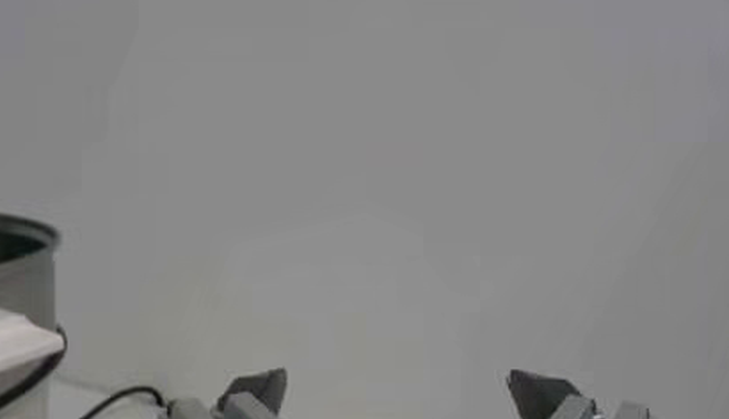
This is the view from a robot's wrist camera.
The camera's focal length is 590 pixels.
Query: What's the camera depth reading for pixel 267,158?
Result: 56.2cm
Query: Give the depth of pixel 477,59 relative to the camera.
Result: 48.8cm
Query: Looking at this photo, would you say pixel 584,256 is nearer to the camera than pixel 80,189?
Result: yes
Query: Along the viewing direction, how far away is pixel 722,91?
Result: 42.9cm
